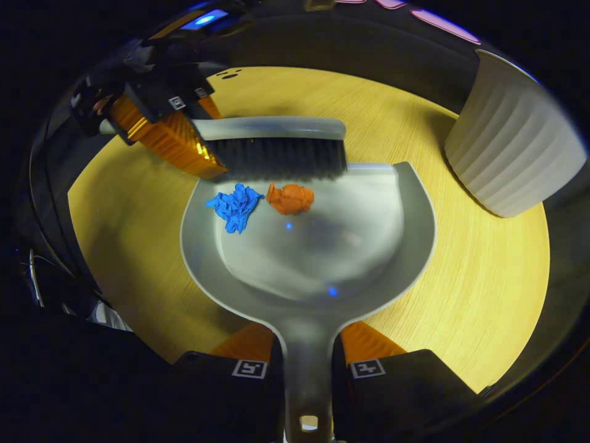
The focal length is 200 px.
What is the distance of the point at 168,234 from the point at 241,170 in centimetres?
12.3

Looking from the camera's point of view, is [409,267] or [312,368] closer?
[312,368]

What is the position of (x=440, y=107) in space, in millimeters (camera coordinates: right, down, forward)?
(337, -312, 292)

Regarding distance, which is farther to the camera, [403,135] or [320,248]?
[403,135]

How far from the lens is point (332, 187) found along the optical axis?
178 mm

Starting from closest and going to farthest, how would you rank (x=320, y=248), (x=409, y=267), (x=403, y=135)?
1. (x=409, y=267)
2. (x=320, y=248)
3. (x=403, y=135)

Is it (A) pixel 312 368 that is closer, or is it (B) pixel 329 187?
(A) pixel 312 368

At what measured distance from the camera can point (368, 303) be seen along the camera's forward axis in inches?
4.43

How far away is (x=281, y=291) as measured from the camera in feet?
0.481

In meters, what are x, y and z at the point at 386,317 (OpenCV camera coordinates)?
(0.078, 0.094, 0.138)

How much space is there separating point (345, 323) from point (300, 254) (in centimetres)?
7.5

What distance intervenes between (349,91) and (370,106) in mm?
78

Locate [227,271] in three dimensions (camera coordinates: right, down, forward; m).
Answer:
(-0.058, 0.048, 0.158)

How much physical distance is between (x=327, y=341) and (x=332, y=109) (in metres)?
0.348

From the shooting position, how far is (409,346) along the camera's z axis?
12.0 cm

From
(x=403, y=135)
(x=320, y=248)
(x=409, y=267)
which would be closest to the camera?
(x=409, y=267)

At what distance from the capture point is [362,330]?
0.097 metres

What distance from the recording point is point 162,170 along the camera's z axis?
249 millimetres

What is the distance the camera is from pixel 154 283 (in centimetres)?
17.5

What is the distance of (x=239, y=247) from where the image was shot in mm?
169

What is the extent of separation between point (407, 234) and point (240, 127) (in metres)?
0.168

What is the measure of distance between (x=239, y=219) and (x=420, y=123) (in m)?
0.343

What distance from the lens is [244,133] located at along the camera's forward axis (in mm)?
145
